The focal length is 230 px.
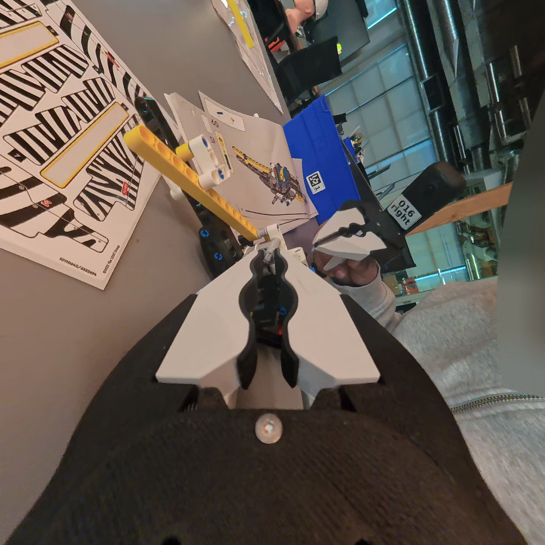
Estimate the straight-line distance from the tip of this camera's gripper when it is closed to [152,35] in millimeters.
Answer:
202

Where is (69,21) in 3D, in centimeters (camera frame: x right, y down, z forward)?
(-10.8, -13.3, 12.1)

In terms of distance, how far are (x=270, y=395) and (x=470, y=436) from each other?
18.3 centimetres

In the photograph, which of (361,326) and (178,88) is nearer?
(361,326)

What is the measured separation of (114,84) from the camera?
0.439 feet

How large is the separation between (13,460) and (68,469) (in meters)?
0.036

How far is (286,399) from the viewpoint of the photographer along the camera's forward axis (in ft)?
0.645

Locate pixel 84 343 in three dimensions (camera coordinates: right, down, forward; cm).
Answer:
(-7.1, 2.6, 8.6)

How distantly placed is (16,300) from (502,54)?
5.371m

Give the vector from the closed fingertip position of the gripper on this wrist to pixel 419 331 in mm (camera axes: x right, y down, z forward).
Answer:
(182, 88, 131)

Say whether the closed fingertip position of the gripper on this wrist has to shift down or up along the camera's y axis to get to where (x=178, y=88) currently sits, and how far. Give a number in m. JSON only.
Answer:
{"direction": "up", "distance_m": 0.141}

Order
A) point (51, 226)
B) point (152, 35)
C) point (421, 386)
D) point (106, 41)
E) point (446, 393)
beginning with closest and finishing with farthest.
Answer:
point (421, 386), point (51, 226), point (106, 41), point (152, 35), point (446, 393)

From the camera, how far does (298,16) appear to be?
85.39 inches

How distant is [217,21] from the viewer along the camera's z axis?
1.092 ft

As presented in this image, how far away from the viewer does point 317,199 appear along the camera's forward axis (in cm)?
51.7

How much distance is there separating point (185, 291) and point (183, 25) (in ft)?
0.942

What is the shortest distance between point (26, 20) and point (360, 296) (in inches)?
14.80

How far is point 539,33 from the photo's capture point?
2665 millimetres

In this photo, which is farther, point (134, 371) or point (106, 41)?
point (106, 41)

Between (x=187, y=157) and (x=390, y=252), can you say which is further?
(x=390, y=252)

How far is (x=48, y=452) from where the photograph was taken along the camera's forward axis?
7.0cm

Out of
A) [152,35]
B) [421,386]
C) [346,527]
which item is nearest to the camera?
[346,527]

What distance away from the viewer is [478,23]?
3.161 meters

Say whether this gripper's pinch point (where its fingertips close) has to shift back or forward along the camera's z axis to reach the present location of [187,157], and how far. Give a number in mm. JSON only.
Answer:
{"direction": "back", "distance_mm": 34}

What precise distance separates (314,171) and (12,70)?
469 millimetres

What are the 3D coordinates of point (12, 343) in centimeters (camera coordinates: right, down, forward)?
(-8.0, 2.2, 7.0)

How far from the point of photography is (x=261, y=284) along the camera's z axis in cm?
16.2
